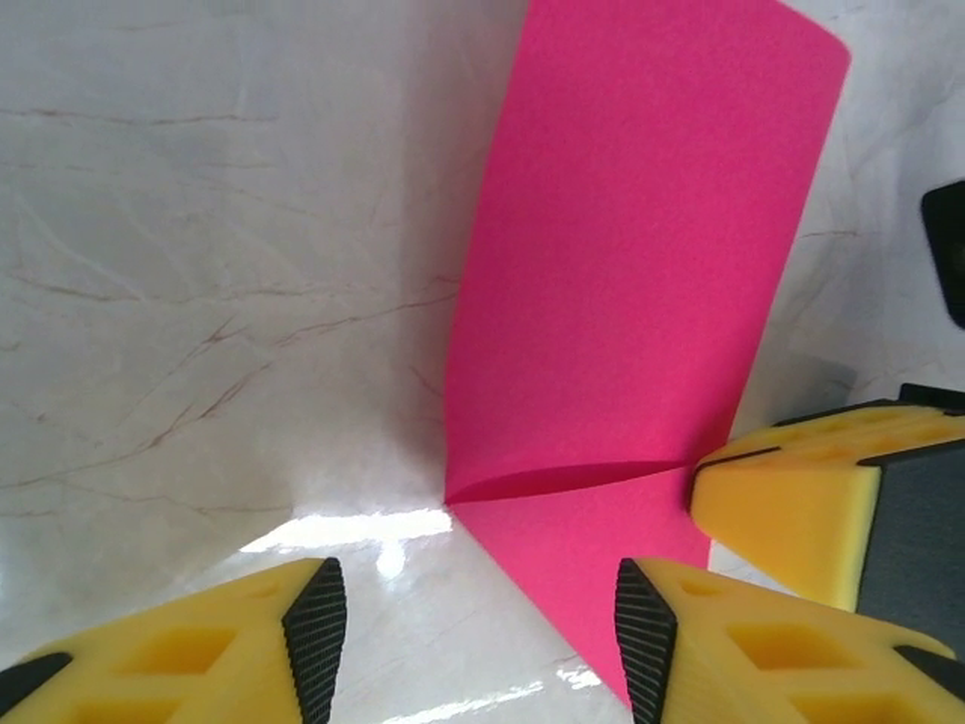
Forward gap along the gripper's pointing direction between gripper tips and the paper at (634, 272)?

approximately 6 cm

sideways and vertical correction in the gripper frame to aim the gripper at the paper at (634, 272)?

right 3 cm / up 3 cm

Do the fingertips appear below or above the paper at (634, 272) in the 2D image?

below

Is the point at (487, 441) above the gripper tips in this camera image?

yes

